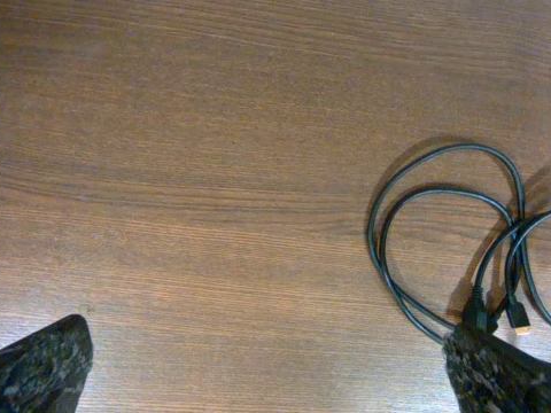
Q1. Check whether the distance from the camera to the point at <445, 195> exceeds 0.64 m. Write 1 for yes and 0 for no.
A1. 0

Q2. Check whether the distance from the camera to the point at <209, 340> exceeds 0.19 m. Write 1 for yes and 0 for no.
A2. 1

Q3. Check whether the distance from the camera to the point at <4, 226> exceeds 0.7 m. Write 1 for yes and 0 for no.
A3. 0

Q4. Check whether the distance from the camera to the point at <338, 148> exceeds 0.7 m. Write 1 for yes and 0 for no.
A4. 0

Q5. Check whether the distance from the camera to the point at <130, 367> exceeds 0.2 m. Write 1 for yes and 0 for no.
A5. 1

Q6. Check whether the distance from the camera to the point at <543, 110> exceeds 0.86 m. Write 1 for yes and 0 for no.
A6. 0

